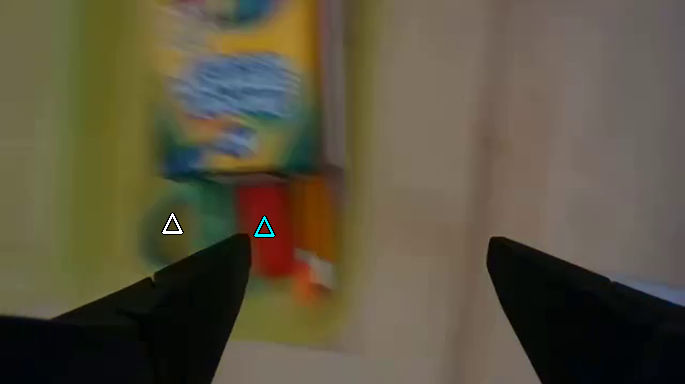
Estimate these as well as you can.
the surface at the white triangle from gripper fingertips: 4.7 inches
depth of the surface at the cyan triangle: 6.7 inches
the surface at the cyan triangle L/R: Left
